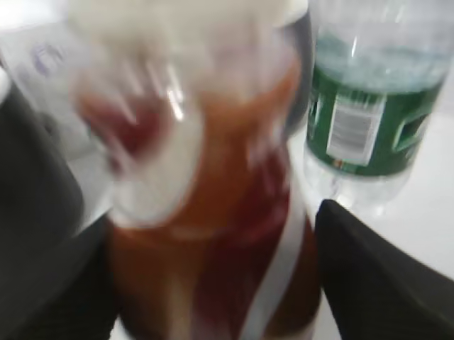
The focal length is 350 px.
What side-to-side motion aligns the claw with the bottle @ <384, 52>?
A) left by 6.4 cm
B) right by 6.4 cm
B
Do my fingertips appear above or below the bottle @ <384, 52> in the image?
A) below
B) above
A
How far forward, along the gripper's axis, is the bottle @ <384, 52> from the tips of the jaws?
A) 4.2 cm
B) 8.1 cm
A
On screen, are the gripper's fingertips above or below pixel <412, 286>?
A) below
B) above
B
